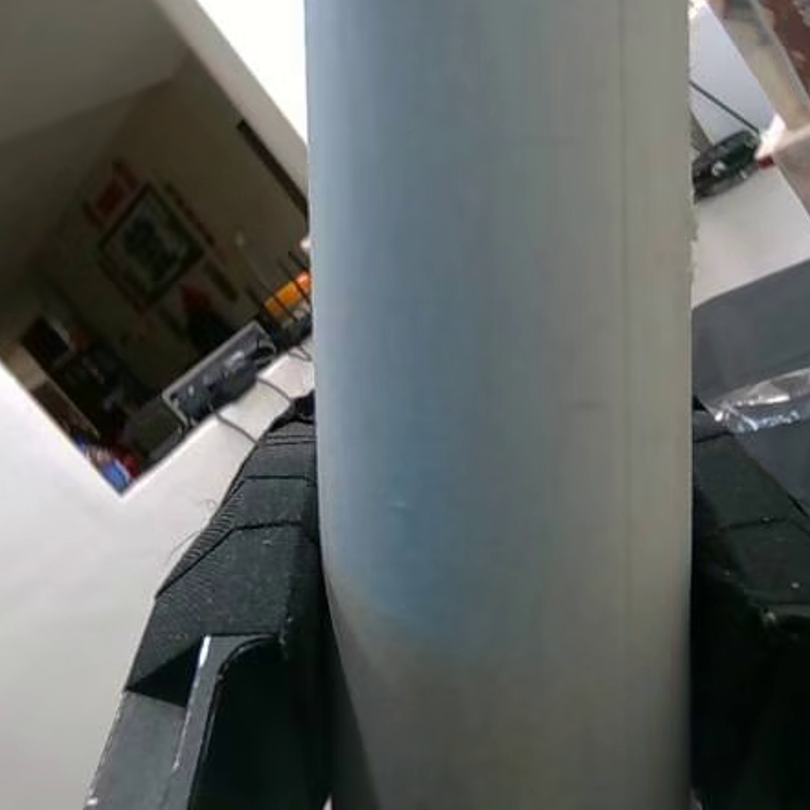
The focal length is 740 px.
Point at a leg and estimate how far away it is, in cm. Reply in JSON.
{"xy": [498, 388], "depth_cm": 5.7}
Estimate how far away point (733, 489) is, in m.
0.07
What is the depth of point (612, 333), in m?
0.06
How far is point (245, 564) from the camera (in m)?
0.06
